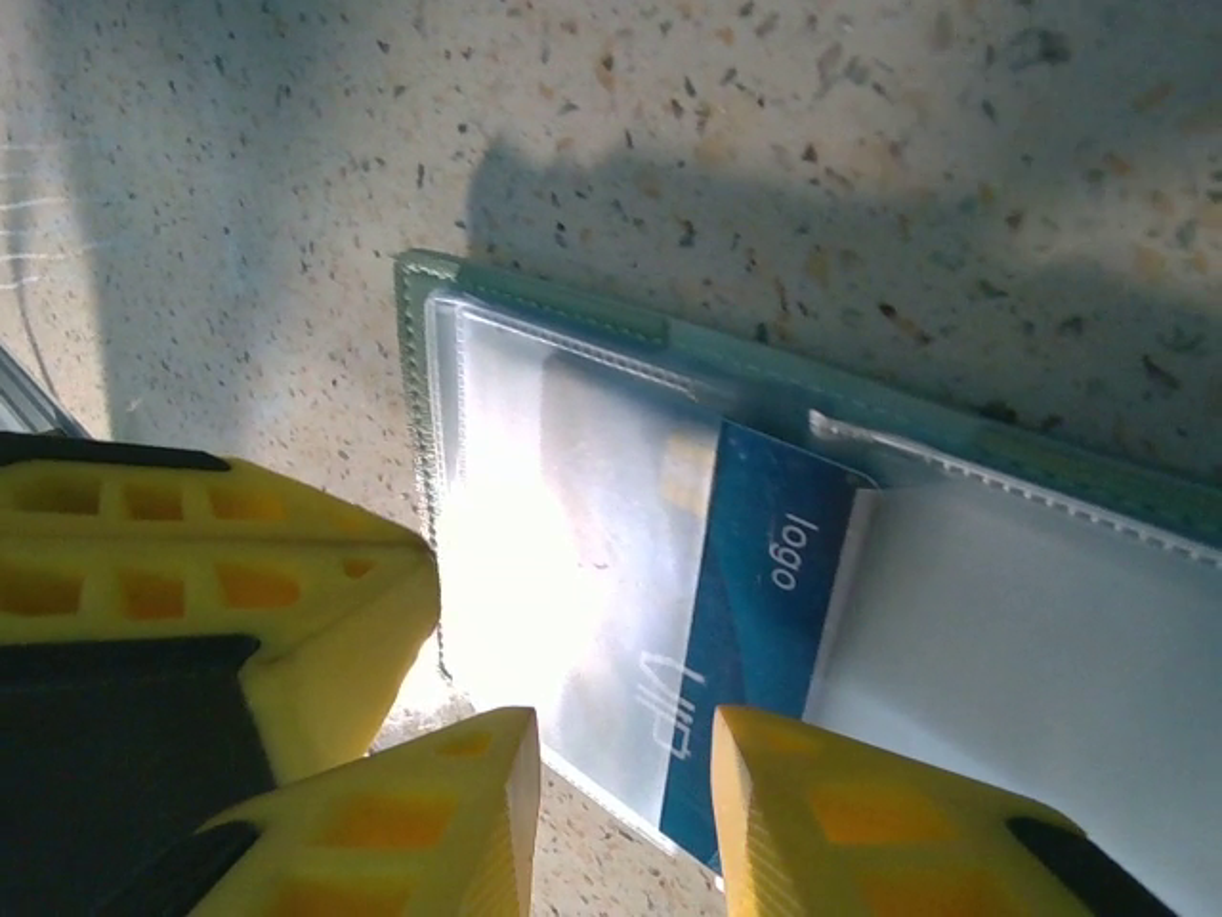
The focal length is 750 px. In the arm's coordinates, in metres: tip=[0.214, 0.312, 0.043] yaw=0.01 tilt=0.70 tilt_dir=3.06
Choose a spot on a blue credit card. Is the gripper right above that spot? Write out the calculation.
Blue credit card: pixel (783, 501)
Spot straight below the gripper: (729, 652)
Offset right in the picture ≈ 0.007 m
Offset up in the picture ≈ 0.027 m
Picture right, in the arm's axes = (cos(yaw), sin(yaw)) = (cos(0.01), sin(0.01)) = (1.000, 0.010)
Picture up, in the arm's axes = (-sin(yaw), cos(yaw)) = (-0.010, 1.000)
Move = offset right * picture right + offset up * picture up = 0.007 * (1.000, 0.010) + 0.027 * (-0.010, 1.000) = (0.007, 0.027) m
New position = tip + move = (0.214, 0.312) + (0.007, 0.027) = (0.221, 0.339) m
Length of the move = sqrt(0.007^2 + 0.027^2) = 0.028 m
Lined up (within 0.02 m)? 0.028 >= 0.02, so no
